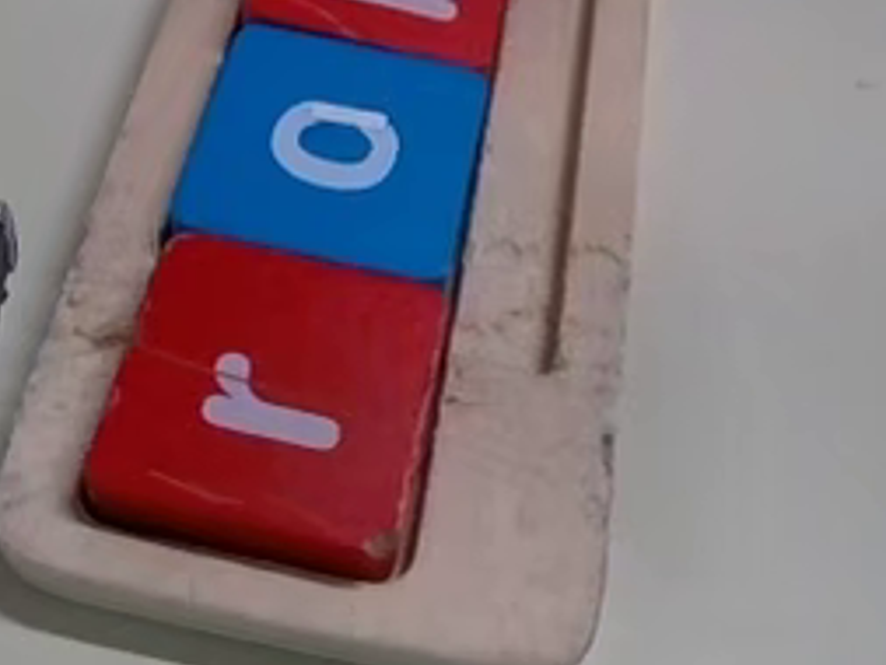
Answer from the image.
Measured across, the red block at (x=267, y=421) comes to 30 mm.
